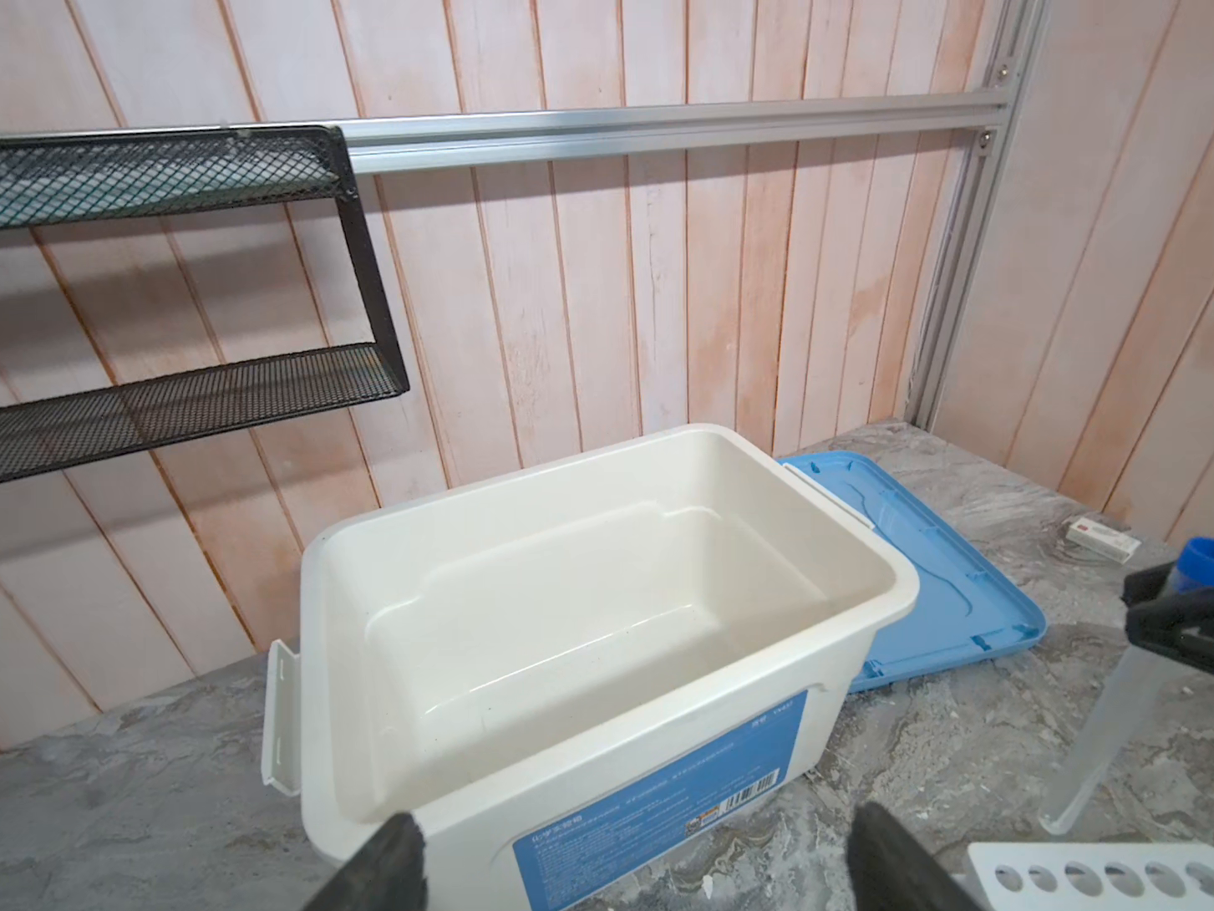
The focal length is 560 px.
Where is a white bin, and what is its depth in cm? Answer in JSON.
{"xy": [586, 638], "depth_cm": 50.9}
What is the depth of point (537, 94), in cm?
45.4
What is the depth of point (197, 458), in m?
0.444
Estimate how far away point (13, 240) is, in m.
0.346
